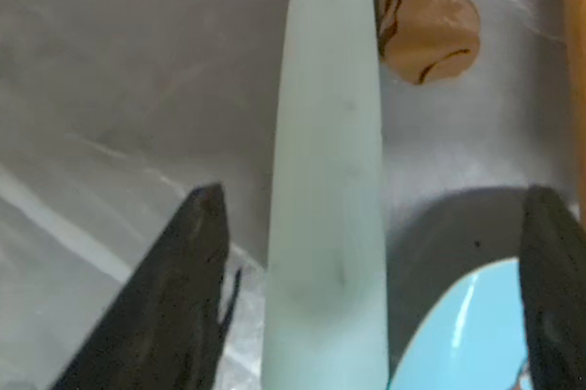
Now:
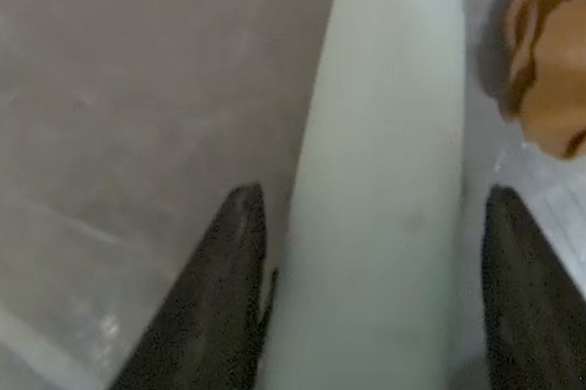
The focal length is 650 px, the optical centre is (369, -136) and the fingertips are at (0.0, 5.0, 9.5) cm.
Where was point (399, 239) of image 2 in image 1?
[343, 115]
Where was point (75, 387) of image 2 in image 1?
[95, 259]
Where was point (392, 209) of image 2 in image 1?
[338, 99]
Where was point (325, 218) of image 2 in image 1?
[298, 106]
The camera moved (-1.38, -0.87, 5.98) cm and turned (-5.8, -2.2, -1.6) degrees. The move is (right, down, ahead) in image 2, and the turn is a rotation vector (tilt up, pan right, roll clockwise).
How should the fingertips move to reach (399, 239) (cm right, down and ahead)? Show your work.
In image 1: (343, 115)
Lens distortion: small
Without the rotation = (343, 115) rotated by (5.8, 2.2, 1.6) degrees = (363, 41)
Shift in y = 41 − 239 = -198 px
Pixels from centre = 41 − (-136) = 177 px
Depth = (focal length × move down − pixels from centre × move ahead) / shift = (650 × (-0.87) − 177 × 5.98) / (-198) = (-565.5 − 1058.46) / (-198) = -1623.96 / (-198) = 8.2 cm
Right of the camera ≈ 0.4 cm
Down from the camera ≈ 4.5 cm
From the fingertips = (right, down, depth) − fingertips = (0.4, 4.5, 8.2) − (0.0, 5.0, 9.5) = (0.4, -0.5, -1.3) cm
Between the fingers? maybe
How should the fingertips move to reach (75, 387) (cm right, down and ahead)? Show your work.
In image 1: (95, 259)
Lens distortion: small
Without the rotation = (95, 259) rotated by (5.8, 2.2, 1.6) degrees = (128, 162)
Shift in y = 162 − 387 = -225 px
Pixels from centre = 162 − (-136) = 298 px
Depth = (focal length × move down − pixels from centre × move ahead) / shift = (650 × (-0.87) − 298 × 5.98) / (-225) = (-565.5 − 1782.04) / (-225) = -2347.54 / (-225) = 10.4 cm
Right of the camera ≈ -4.7 cm
Down from the camera ≈ 7.9 cm
From the fingertips = (right, down, depth) − fingertips = (-4.7, 7.9, 10.4) − (0.0, 5.0, 9.5) = (-4.7, 2.9, 0.9) cm
Between the fingers? no
